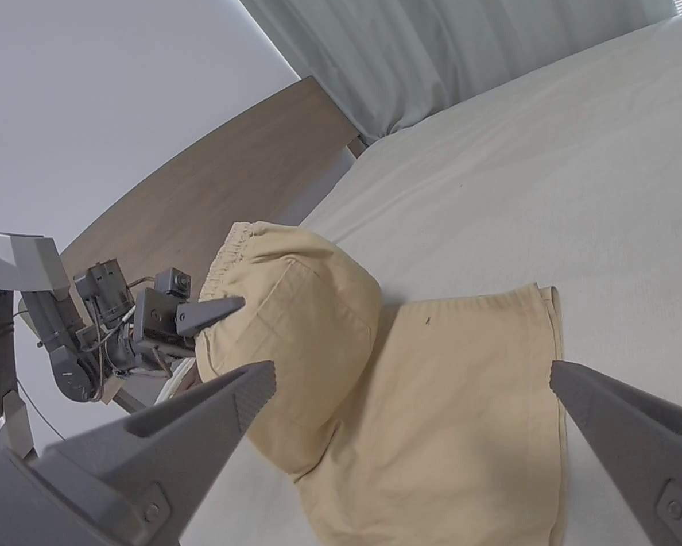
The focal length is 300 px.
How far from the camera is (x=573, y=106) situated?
0.406 m

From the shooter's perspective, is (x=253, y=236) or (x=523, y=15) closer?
(x=253, y=236)

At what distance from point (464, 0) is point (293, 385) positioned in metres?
1.185

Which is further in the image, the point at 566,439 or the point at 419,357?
the point at 419,357

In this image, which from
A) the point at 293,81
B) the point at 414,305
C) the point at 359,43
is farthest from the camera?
the point at 293,81

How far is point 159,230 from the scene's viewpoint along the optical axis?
922mm

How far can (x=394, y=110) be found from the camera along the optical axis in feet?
3.906

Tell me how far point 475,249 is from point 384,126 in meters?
1.127

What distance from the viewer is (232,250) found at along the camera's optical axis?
12.03 inches

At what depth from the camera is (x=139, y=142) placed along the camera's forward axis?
0.927 metres

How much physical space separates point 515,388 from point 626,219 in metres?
0.204

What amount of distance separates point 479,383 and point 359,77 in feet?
4.389

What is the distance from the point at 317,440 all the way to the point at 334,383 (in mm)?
67

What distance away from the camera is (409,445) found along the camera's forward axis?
0.837ft

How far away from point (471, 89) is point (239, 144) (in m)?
0.938

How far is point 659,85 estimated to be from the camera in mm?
245

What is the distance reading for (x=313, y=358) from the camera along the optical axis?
0.285 metres

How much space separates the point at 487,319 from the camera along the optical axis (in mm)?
269

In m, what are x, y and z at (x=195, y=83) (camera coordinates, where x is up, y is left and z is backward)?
(0.730, 0.636, -1.036)

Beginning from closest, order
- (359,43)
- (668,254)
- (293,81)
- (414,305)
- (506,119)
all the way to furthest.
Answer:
(668,254)
(414,305)
(506,119)
(359,43)
(293,81)

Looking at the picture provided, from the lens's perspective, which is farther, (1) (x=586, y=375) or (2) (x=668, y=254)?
(2) (x=668, y=254)

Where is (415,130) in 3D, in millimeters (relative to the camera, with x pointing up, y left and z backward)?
(566, -284, -1074)

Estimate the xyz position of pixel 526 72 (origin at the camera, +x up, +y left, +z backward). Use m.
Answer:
(0.708, -0.641, -0.765)
